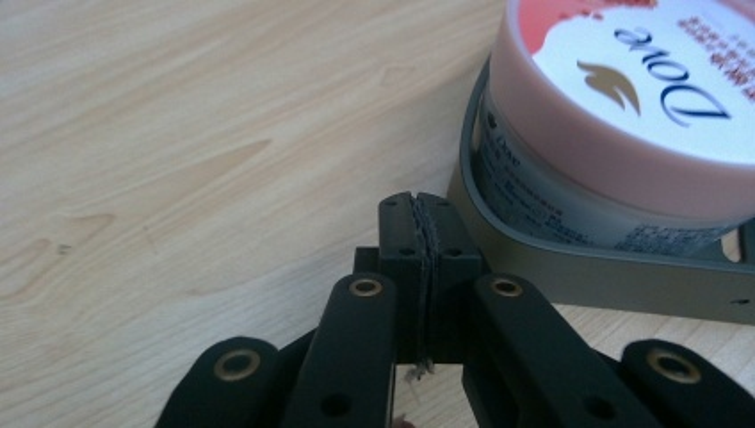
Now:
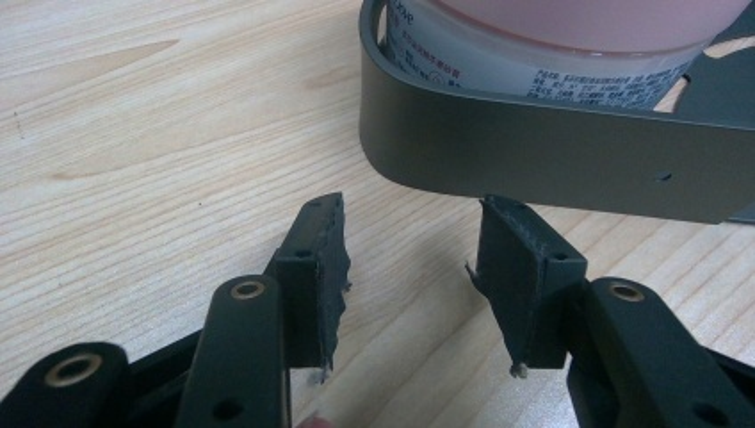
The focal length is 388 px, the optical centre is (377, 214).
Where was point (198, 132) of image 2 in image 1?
[306, 242]
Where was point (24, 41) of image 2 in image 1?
[138, 150]
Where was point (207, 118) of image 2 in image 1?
[311, 226]
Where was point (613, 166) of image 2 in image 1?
[700, 294]
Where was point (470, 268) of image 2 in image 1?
hidden
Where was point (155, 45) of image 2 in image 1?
[251, 146]
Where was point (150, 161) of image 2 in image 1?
[269, 274]
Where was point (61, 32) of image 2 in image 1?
[167, 137]
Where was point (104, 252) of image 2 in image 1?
hidden
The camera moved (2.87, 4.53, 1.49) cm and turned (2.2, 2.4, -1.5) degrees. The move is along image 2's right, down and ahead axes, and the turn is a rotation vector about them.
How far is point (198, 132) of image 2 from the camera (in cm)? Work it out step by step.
Match in image 1: (306, 242)
Lens distortion: small
Without the rotation = (306, 242) rotated by (-2.2, -2.4, 1.5) degrees = (288, 255)
Parallax in y = 255 − 132 = 123 px
Pixels from centre = 255 − 214 = 41 px
Depth = (focal length × move down − pixels from centre × move ahead) ÷ parallax = (388 × 4.53 − 41 × 1.49) ÷ 123 = (1757.64 − 61.09) ÷ 123 = 1696.55 ÷ 123 = 13.8 cm
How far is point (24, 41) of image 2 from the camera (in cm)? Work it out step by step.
Match in image 1: (138, 150)
Lens distortion: small
Without the rotation = (138, 150) rotated by (-2.2, -2.4, 1.5) degrees = (118, 157)
Parallax in y = 157 − 41 = 116 px
Pixels from centre = 157 − 214 = -57 px
Depth = (focal length × move down − pixels from centre × move ahead) ÷ parallax = (388 × 4.53 − (-57) × 1.49) ÷ 116 = (1757.64 − (-84.93)) ÷ 116 = 1842.57 ÷ 116 = 15.9 cm
